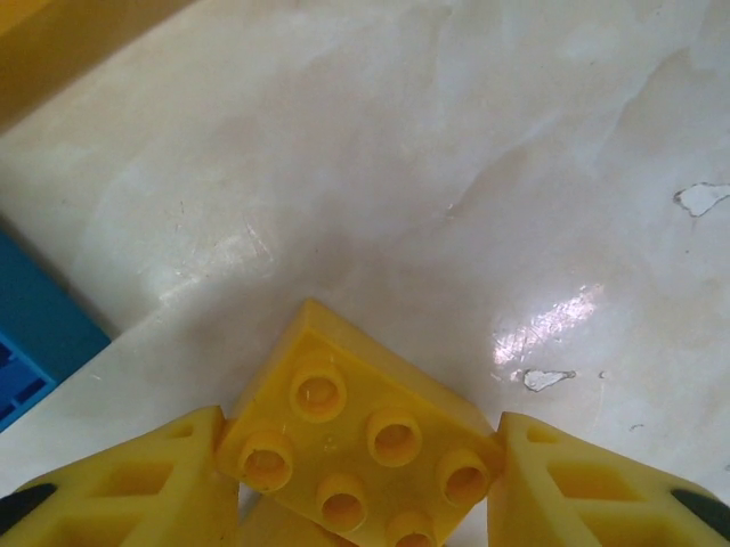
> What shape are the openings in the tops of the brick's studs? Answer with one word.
Round
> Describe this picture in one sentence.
A yellow toy building brick sits between the two yellow jaws of a gripper above a pale, shiny marbled surface, with parts of a blue object and another yellow object at the left.
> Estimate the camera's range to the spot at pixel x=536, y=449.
7.5 cm
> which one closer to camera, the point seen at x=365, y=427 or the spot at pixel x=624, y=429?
the point seen at x=365, y=427
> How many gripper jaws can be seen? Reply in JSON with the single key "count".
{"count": 2}
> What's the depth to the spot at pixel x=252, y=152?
8.7 cm
